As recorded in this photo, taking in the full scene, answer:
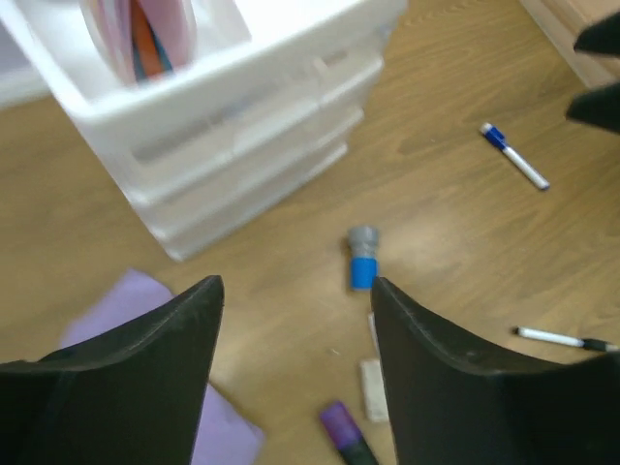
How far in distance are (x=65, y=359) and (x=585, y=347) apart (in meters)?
0.487

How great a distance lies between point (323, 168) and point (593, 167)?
1.205 ft

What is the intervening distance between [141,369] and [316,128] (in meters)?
0.288

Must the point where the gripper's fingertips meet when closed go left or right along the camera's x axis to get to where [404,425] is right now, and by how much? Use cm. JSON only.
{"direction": "right", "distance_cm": 2.9}

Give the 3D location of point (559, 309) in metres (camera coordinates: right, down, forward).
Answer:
(0.278, 0.081, 0.423)

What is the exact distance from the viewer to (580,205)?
0.475 meters

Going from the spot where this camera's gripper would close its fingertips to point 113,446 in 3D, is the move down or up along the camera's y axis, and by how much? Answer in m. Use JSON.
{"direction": "down", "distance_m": 0.020}

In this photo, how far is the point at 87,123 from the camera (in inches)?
6.83

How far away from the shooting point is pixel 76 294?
0.357 metres

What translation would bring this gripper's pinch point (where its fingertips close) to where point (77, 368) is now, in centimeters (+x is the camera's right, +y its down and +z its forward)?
(-3.3, 0.3, -8.7)

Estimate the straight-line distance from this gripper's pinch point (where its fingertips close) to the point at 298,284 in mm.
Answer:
243

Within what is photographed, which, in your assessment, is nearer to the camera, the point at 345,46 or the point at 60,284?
the point at 345,46

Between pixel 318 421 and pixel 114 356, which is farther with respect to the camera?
pixel 318 421

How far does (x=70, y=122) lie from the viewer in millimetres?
415

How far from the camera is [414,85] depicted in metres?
0.502

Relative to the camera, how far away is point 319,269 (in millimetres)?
399

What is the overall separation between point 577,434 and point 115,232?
41.3 cm

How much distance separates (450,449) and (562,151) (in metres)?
0.552

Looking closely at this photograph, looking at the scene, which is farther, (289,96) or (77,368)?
(289,96)

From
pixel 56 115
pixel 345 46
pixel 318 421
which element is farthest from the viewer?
pixel 56 115

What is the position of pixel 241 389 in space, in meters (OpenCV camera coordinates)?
(-0.066, 0.141, 0.350)

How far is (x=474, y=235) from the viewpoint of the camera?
1.439 ft

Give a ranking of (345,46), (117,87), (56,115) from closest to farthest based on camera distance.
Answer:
1. (117,87)
2. (345,46)
3. (56,115)

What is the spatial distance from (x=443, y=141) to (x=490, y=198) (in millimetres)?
91

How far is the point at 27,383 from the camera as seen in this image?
47 millimetres

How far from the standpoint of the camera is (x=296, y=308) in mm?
382

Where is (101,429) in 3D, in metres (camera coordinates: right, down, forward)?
(-0.036, 0.033, 0.064)
